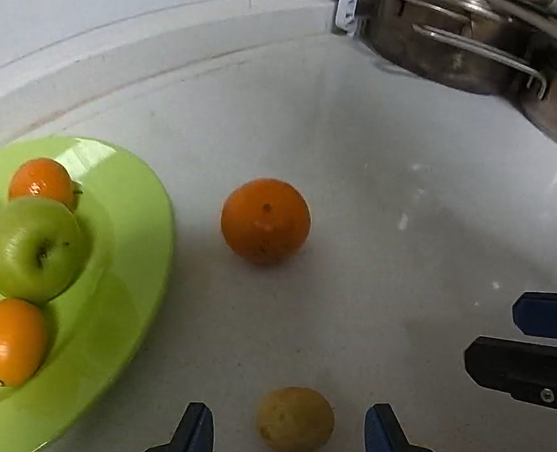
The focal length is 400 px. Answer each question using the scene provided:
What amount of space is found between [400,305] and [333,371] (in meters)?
0.052

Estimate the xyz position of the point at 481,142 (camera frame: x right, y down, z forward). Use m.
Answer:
(0.182, -0.084, 0.327)

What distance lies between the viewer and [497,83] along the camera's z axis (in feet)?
1.325

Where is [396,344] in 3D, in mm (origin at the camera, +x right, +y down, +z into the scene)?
(55, 54, 175)

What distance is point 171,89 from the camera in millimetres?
333

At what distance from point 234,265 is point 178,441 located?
0.117 meters

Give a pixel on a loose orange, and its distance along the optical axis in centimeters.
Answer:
[265, 219], 17.9 centimeters

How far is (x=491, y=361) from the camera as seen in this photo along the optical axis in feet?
0.370

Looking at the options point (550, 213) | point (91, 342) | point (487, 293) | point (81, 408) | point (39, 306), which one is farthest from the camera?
point (550, 213)

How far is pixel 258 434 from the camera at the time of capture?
14.0cm

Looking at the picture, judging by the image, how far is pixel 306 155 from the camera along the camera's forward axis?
0.892ft

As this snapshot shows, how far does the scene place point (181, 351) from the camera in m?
0.163

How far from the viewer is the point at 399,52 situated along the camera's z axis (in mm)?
414

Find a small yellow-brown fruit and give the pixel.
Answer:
(294, 419)

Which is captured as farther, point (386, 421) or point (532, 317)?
point (532, 317)

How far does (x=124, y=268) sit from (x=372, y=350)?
0.397ft

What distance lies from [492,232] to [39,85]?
36.1cm

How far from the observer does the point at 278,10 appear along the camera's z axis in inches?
16.07

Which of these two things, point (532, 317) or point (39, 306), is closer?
point (532, 317)

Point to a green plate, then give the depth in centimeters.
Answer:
(126, 288), 16.6 centimeters
